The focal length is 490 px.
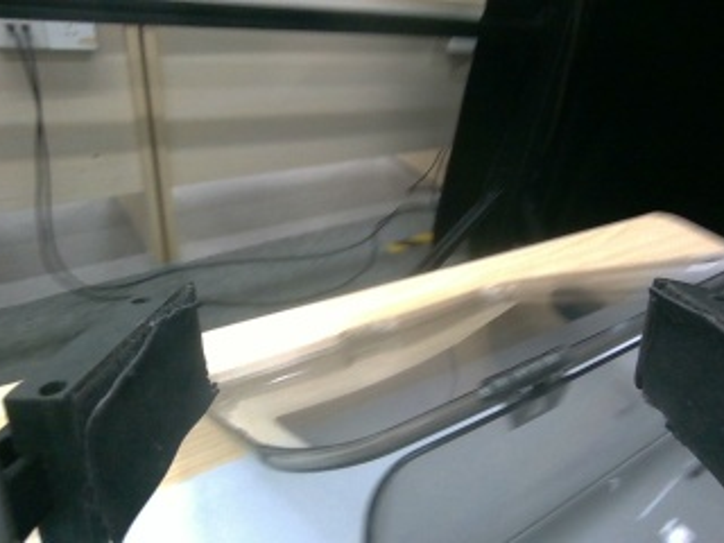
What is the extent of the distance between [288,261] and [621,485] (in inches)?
53.51

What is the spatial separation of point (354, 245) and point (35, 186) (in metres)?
0.900

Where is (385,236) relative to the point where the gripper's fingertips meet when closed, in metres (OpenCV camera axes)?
(0.071, -0.129, 1.607)

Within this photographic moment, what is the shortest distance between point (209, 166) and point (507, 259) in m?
1.083

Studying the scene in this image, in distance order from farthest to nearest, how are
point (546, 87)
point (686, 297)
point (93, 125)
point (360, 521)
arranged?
point (546, 87), point (93, 125), point (360, 521), point (686, 297)

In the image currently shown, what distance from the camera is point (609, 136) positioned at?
4.085 ft

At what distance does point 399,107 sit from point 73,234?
3.451ft

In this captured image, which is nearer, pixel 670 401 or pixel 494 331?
pixel 670 401

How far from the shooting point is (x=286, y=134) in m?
1.376

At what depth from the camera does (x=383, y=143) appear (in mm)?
1561

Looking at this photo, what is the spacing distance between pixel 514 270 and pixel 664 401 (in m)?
0.318

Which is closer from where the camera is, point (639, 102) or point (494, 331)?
point (494, 331)

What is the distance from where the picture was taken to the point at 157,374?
0.248 feet

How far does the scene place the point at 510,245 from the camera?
1.439 metres

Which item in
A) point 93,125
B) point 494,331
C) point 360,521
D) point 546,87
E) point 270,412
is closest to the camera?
point 360,521

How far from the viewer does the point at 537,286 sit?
381 millimetres

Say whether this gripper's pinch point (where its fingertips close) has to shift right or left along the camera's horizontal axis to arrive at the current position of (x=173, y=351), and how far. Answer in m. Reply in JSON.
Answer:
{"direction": "left", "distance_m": 0.043}

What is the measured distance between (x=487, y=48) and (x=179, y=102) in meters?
0.739

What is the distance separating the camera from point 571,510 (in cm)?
20.1

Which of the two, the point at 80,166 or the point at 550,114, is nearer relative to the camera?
the point at 80,166

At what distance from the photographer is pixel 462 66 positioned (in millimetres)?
1543

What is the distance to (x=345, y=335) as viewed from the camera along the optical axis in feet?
1.011

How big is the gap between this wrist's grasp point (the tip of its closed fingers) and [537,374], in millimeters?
43

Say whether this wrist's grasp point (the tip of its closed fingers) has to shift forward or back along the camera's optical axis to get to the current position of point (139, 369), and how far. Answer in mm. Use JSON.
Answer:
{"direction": "back", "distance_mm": 41}

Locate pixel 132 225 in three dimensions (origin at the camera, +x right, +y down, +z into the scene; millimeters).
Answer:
(-712, -144, 1527)

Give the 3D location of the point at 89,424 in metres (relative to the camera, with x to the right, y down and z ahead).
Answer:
(-0.033, 0.019, 0.060)

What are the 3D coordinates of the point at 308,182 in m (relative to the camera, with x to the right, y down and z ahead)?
(-0.182, -0.307, 1.688)
